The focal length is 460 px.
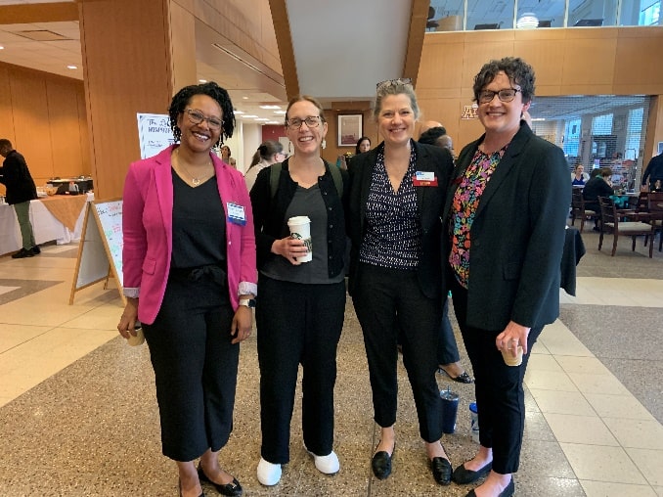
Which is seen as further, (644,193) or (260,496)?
(644,193)

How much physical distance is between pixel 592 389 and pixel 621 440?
565 millimetres

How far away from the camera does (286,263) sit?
185cm

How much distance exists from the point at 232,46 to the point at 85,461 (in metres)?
6.12

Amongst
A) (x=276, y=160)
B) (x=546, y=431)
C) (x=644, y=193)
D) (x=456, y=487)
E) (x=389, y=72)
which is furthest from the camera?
(x=644, y=193)

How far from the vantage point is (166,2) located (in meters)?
4.40

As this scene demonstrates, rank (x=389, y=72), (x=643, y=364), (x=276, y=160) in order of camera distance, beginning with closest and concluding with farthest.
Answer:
(x=643, y=364)
(x=276, y=160)
(x=389, y=72)

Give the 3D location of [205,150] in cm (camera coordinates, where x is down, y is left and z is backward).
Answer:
(-36, 46, -168)

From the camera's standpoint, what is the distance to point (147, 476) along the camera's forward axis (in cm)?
210

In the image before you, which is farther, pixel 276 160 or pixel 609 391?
pixel 276 160

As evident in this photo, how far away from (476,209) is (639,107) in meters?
12.2

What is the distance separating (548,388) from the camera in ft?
9.63

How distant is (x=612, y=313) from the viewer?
4.38 m

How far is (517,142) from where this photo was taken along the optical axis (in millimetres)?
1634

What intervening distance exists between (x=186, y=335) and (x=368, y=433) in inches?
48.9

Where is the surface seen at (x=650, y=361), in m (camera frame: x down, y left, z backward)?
(0.82, -2.31, -3.33)

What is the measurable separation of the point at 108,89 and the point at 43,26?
89.5 inches

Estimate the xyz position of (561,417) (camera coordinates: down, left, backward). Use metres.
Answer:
(0.95, -1.30, -2.61)

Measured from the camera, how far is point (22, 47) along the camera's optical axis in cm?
727

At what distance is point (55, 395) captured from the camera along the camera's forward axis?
2836 mm

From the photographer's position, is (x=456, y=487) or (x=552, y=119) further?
(x=552, y=119)

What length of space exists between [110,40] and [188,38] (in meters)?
0.77

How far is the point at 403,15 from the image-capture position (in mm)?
5168
